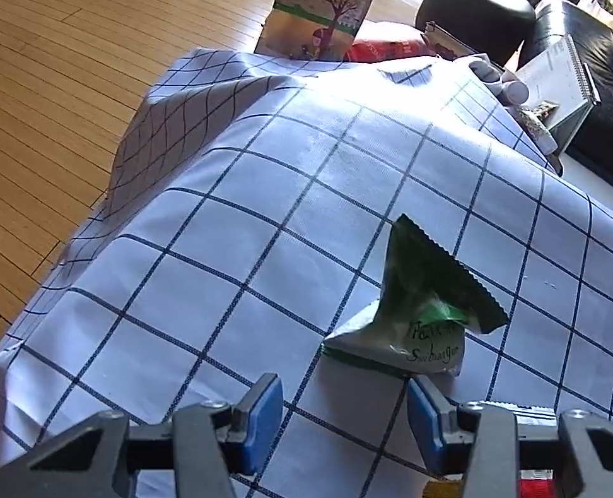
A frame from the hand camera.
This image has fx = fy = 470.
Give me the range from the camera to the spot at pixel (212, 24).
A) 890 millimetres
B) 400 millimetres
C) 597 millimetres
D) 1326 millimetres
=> D
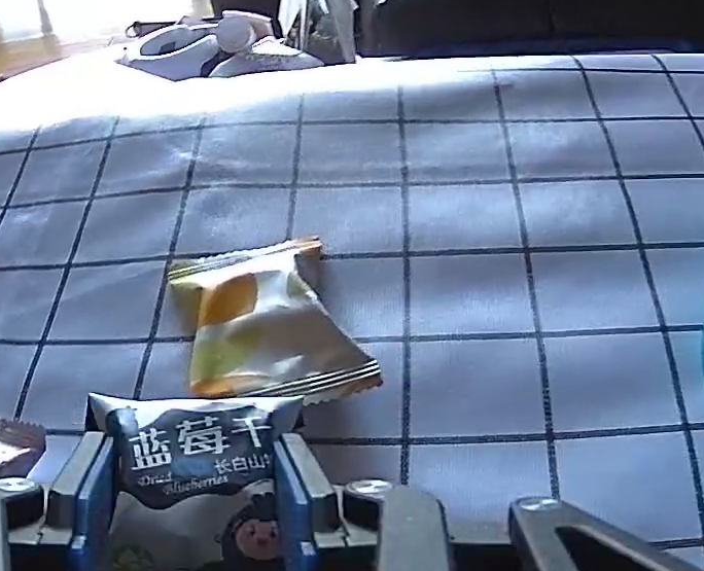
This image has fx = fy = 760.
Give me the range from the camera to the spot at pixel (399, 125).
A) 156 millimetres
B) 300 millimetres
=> B
